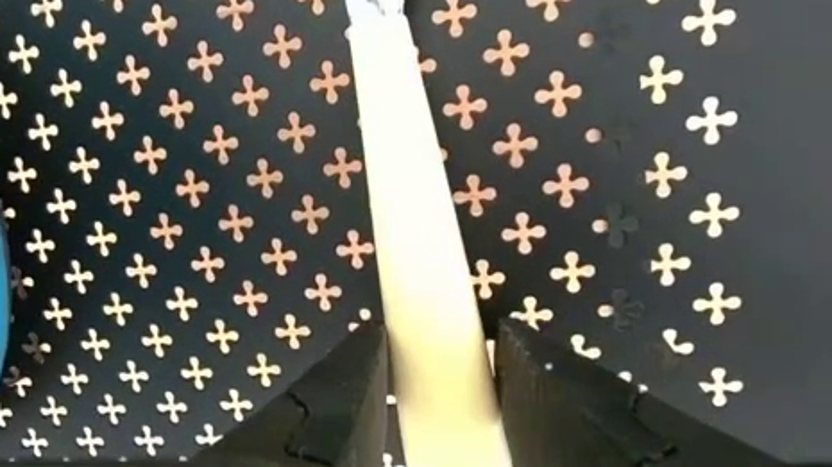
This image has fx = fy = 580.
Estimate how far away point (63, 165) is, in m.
0.12
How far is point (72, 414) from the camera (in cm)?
13.9
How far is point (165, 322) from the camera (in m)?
0.13
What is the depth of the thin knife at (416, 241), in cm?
10.9
